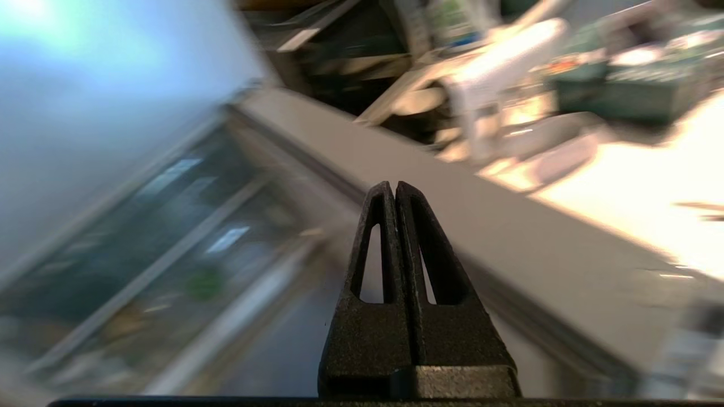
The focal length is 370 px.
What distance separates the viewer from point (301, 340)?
76.0 centimetres

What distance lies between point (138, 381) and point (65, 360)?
12.8 cm

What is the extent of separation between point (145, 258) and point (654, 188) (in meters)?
0.844

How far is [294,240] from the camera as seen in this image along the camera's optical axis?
2.641 ft

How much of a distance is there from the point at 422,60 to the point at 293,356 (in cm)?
85.8

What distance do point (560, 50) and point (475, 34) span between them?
419 mm

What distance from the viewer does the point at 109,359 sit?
0.636m

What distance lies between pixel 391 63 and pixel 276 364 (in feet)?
2.666

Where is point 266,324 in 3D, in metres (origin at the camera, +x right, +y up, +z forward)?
(-0.201, -0.252, 0.767)

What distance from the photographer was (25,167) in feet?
1.387

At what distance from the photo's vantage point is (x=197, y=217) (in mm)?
671

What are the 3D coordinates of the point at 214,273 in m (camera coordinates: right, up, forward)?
(-0.287, -0.135, 0.713)

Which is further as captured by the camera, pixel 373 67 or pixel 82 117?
pixel 373 67

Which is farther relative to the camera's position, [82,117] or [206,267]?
[206,267]

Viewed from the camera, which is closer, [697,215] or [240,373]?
[697,215]

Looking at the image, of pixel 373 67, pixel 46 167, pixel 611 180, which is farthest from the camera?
pixel 373 67

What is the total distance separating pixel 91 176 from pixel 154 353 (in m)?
0.377

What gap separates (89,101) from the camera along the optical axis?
441 mm

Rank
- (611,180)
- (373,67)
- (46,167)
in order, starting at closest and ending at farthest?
(46,167)
(611,180)
(373,67)

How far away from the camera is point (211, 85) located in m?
0.523

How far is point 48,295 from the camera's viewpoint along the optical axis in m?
0.566

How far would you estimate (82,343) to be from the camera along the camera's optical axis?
60.0 centimetres

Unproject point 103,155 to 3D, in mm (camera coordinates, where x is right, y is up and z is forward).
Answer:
(-330, 62, 467)
